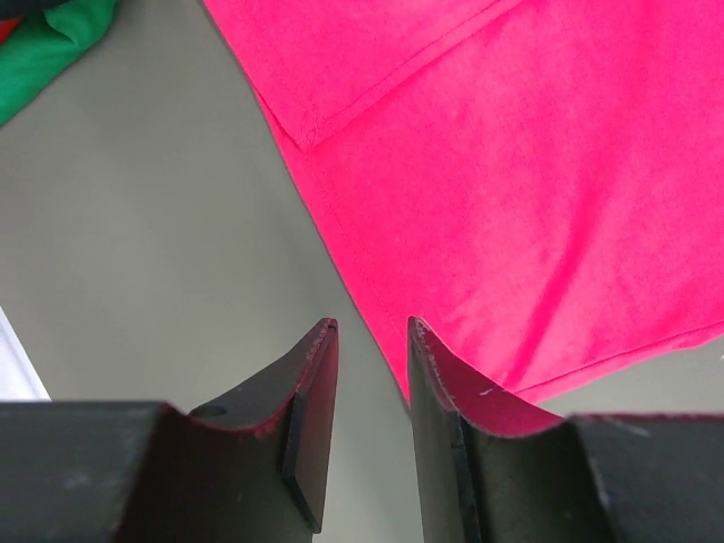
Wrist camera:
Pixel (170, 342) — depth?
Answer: 0.281 metres, roughly.
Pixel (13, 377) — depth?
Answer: 0.310 metres, roughly.
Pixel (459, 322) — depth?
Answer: 0.247 metres, roughly.
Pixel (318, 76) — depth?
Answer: 0.232 metres, roughly.
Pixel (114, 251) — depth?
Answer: 0.276 metres, roughly.
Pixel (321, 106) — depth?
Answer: 0.234 metres, roughly.
